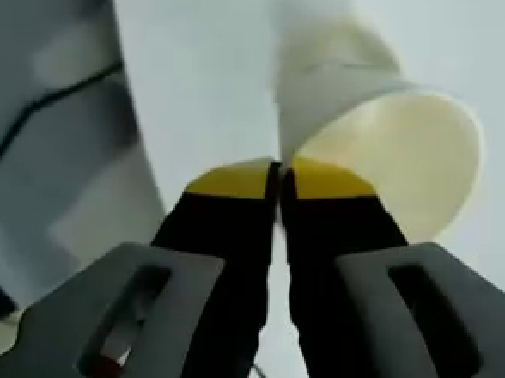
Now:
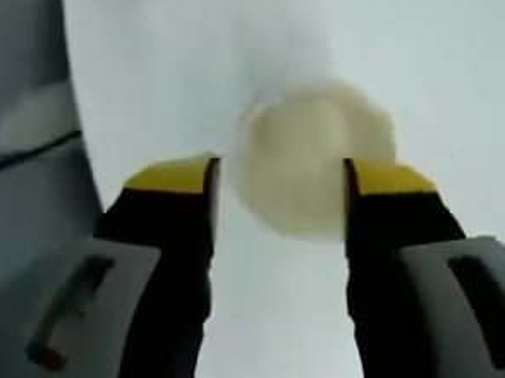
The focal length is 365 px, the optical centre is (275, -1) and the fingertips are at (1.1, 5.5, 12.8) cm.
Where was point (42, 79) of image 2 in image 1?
[82, 12]
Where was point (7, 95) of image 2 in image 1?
[52, 31]
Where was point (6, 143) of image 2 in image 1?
[52, 77]
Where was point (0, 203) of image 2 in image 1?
[50, 135]
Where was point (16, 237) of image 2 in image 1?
[61, 166]
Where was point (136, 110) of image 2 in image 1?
[177, 49]
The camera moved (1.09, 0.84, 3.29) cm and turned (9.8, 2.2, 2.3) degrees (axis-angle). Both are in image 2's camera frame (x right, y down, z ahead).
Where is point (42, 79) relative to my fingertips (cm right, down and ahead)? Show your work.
Same point in image 1: (82, 12)
Lens distortion: too large to triangulate
Depth by eye ≈ 25.6 cm
Right of the camera ≈ -19.7 cm
Down from the camera ≈ 6.8 cm
Offset = (right, down, depth) - fingertips = (-19.7, 6.8, 25.6) - (1.1, 5.5, 12.8) = (-20.8, 1.3, 12.8) cm
Between the fingers? no
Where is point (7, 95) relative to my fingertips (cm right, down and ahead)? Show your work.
Same point in image 1: (52, 31)
Lens distortion: too large to triangulate
Depth by eye ≈ 22.4 cm
Right of the camera ≈ -21.2 cm
Down from the camera ≈ 7.6 cm
Offset = (right, down, depth) - fingertips = (-21.2, 7.6, 22.4) - (1.1, 5.5, 12.8) = (-22.3, 2.1, 9.6) cm
Between the fingers? no
